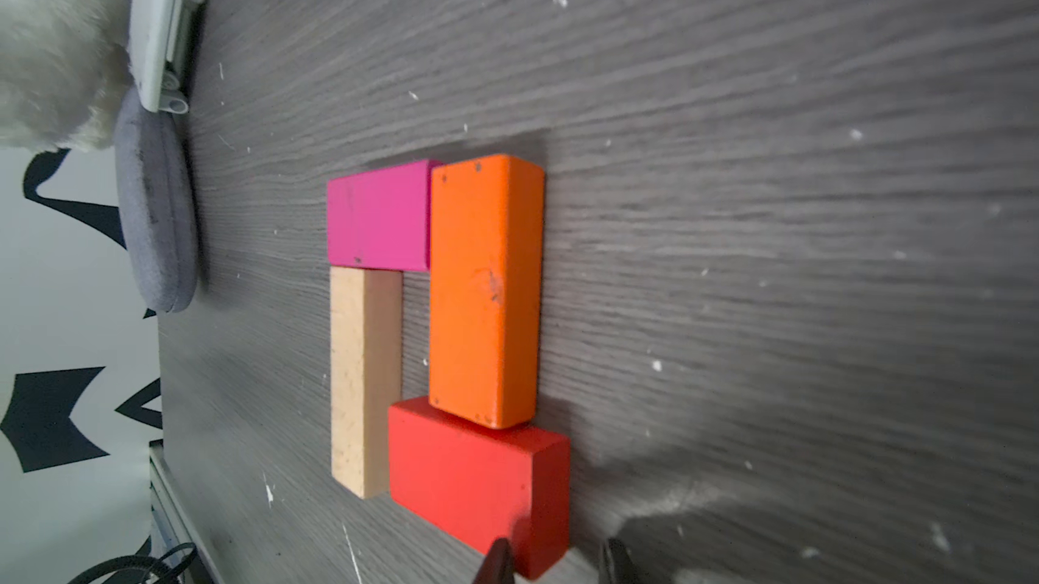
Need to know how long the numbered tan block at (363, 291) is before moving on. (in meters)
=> Around 0.073 m.
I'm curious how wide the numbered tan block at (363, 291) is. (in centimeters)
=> Around 2.6 cm.
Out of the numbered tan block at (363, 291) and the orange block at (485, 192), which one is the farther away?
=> The numbered tan block.
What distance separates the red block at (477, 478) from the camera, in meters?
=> Around 0.104 m.
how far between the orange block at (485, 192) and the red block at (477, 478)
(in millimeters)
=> Around 66 mm.
